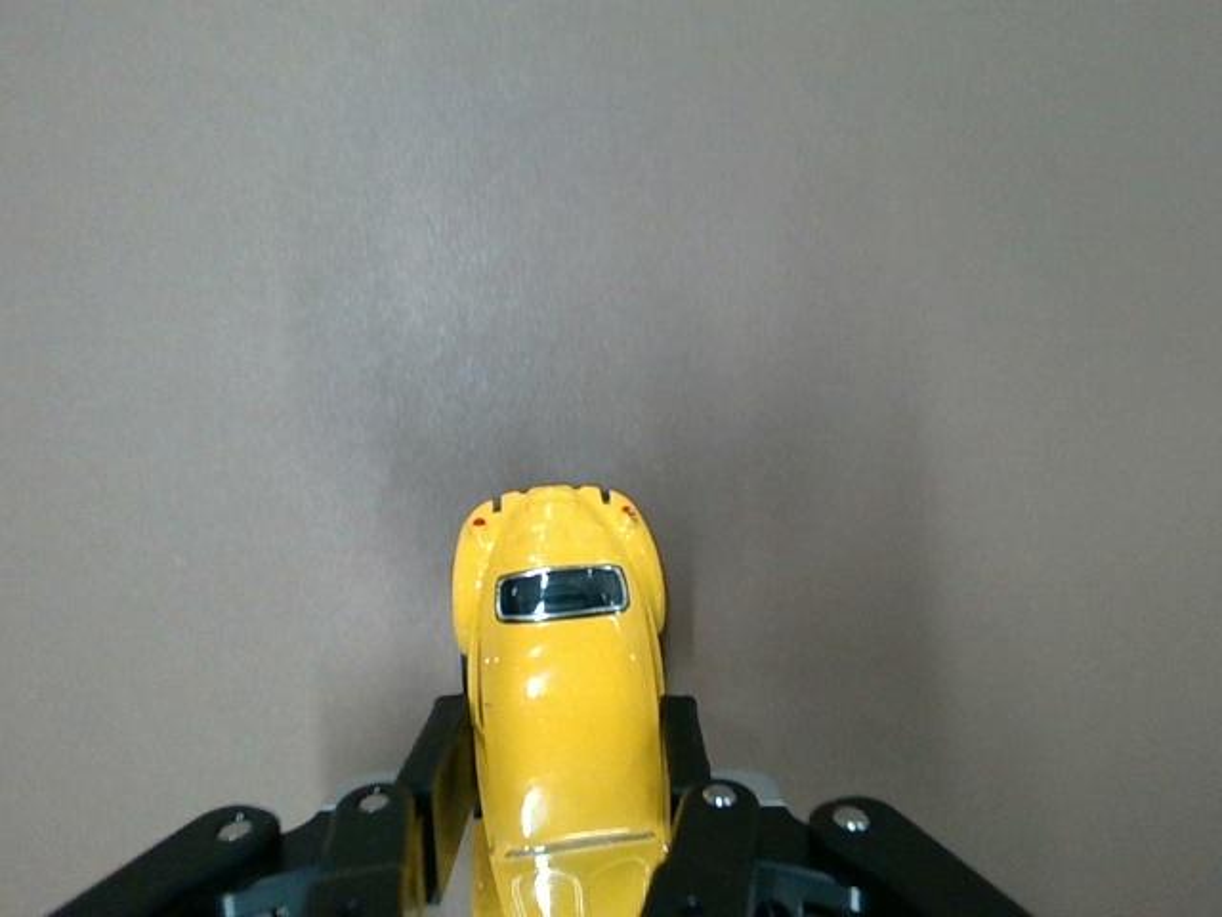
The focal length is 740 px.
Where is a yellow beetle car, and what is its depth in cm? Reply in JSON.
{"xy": [558, 568], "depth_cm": 14.9}
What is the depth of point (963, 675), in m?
0.185
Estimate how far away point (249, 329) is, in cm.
17.6
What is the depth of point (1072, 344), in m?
0.187
